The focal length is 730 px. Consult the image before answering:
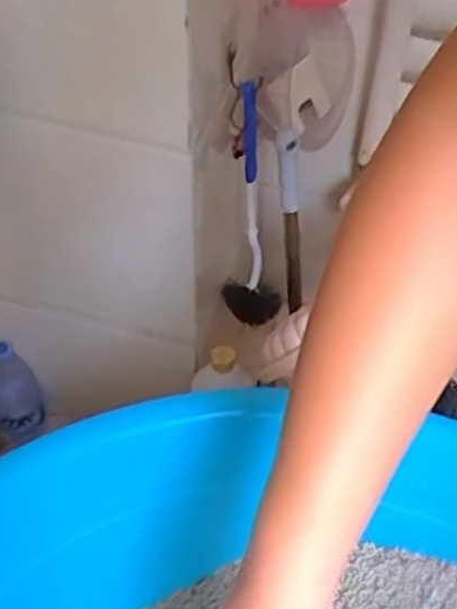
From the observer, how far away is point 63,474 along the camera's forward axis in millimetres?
494

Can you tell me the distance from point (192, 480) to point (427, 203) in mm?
309

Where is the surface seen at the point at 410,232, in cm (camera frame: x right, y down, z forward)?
(7.7, -3.0, 30.2)

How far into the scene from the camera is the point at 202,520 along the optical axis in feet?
1.78

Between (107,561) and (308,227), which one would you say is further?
(308,227)

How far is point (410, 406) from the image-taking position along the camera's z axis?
0.32 metres

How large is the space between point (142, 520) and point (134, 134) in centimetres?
38.9

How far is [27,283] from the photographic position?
1051 millimetres

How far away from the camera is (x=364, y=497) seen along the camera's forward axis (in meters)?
0.32

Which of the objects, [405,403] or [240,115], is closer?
[405,403]

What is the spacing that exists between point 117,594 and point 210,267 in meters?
0.55

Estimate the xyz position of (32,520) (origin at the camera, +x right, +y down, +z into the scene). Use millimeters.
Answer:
(-124, 138, 482)

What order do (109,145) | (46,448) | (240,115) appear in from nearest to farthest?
(46,448), (109,145), (240,115)

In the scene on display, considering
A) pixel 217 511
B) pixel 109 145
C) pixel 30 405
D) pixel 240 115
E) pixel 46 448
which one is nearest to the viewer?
pixel 46 448

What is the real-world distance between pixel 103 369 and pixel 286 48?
2.007 ft

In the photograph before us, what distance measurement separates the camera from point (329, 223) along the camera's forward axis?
119.6 centimetres

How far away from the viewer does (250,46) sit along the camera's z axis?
2.943 ft

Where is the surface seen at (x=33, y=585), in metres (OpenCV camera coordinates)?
(-0.122, 0.178, 0.479)

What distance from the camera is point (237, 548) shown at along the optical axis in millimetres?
555

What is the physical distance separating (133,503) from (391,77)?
64.3cm

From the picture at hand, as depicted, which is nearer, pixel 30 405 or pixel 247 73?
pixel 247 73

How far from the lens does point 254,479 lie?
0.55 m

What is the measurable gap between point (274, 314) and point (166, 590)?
1.820ft
